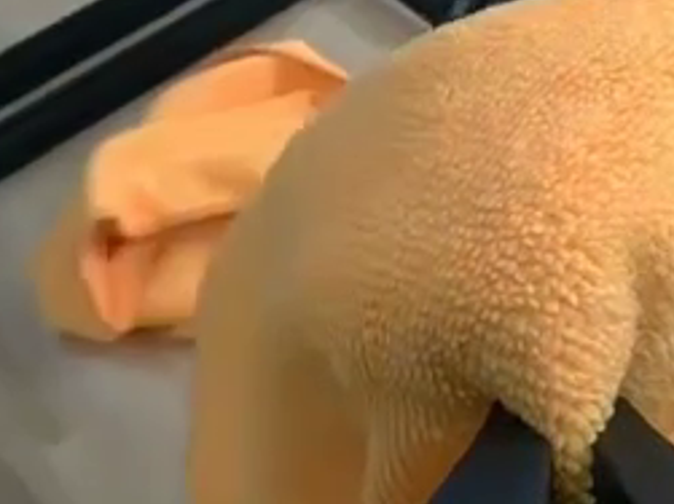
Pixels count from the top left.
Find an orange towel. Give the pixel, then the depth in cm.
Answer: (610,317), 9.2cm
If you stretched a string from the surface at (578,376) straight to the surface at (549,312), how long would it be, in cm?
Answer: 0.8
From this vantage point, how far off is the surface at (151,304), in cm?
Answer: 44.7
